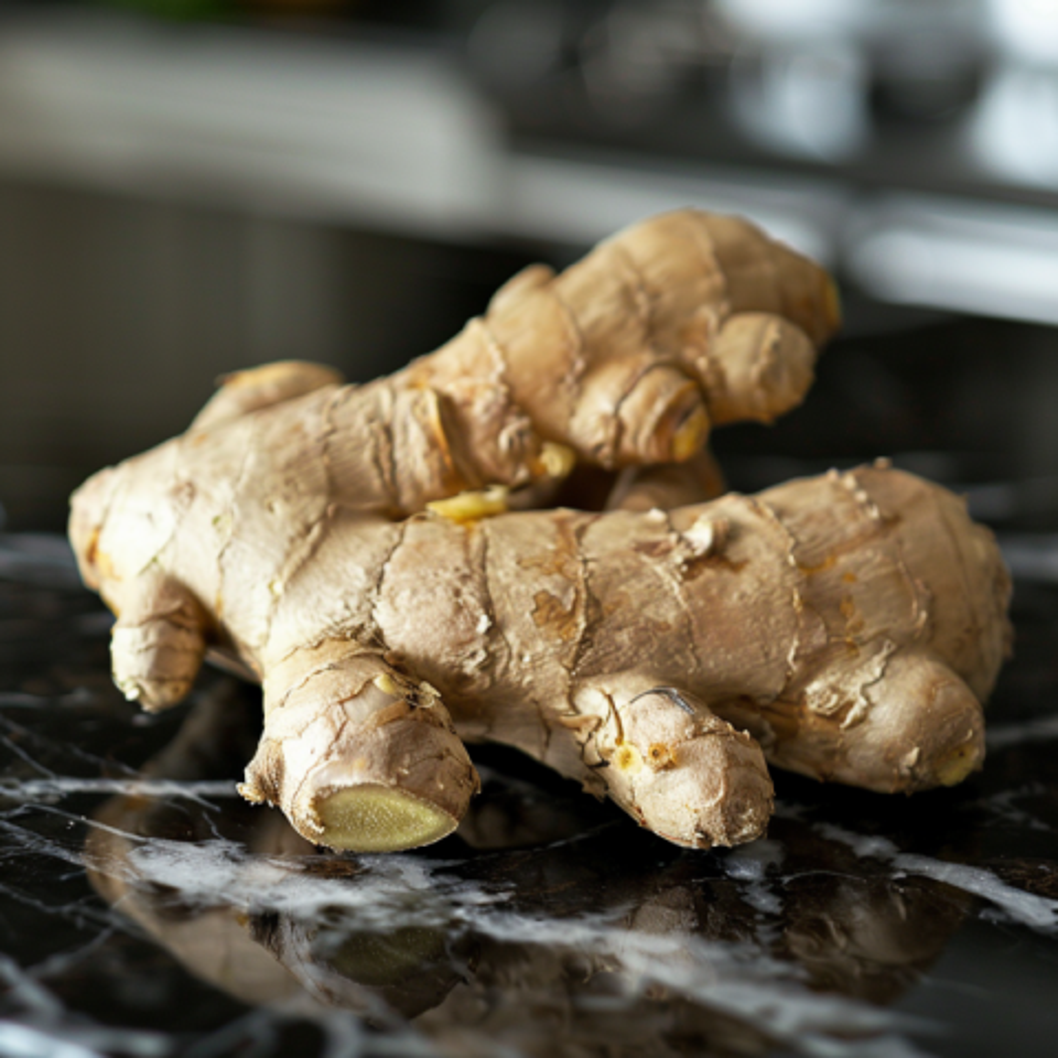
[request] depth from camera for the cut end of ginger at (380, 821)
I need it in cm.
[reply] 26.5 cm, roughly.
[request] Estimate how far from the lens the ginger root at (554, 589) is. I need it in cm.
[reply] That's 28.5 cm.
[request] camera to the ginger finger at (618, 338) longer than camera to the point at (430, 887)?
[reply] Yes.
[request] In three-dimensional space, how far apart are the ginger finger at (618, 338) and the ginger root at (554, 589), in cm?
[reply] About 4.4 cm, straight-line.
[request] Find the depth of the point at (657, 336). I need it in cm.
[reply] Around 30.9 cm.
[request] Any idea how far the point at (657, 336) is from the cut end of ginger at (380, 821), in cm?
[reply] Around 8.8 cm.
